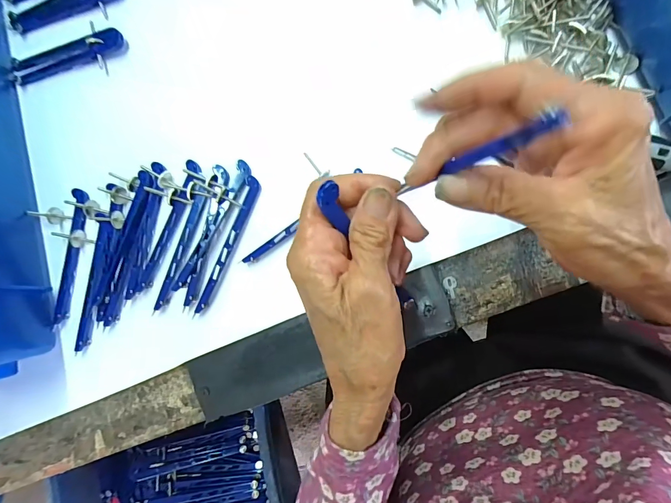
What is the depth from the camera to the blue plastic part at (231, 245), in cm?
30.1
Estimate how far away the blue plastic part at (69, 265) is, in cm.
31.5
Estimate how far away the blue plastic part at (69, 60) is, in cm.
33.4
